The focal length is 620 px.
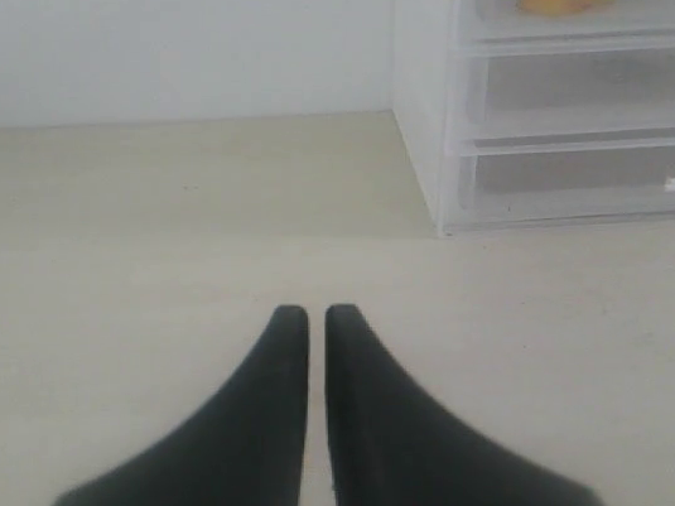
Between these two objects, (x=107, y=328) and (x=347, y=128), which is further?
(x=347, y=128)

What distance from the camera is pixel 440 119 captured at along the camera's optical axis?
44.2cm

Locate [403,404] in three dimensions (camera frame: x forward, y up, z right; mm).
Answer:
(82, -19, 8)

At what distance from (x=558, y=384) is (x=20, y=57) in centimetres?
58.2

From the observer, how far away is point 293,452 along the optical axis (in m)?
0.071

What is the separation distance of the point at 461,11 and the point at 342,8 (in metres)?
0.248

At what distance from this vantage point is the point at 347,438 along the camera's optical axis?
0.274ft

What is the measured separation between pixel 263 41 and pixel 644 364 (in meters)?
0.452

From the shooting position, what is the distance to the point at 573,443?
333 millimetres

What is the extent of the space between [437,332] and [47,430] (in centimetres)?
23.1

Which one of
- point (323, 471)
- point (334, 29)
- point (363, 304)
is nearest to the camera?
point (323, 471)

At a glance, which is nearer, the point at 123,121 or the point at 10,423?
the point at 10,423

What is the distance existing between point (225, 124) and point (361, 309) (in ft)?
1.097

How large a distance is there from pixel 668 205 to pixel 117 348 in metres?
0.413

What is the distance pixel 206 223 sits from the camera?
0.506m

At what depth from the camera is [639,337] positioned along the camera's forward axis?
39.3cm

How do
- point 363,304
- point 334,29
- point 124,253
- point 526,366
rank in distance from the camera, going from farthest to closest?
point 334,29
point 124,253
point 363,304
point 526,366

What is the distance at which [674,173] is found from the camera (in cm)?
47.0

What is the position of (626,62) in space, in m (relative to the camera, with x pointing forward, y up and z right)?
(0.415, 0.127, 0.193)

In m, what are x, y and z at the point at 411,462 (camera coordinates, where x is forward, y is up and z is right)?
(0.066, -0.021, 0.008)

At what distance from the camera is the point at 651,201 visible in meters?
0.485

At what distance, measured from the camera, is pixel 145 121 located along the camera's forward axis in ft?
2.193

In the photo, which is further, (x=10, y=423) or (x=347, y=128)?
(x=347, y=128)
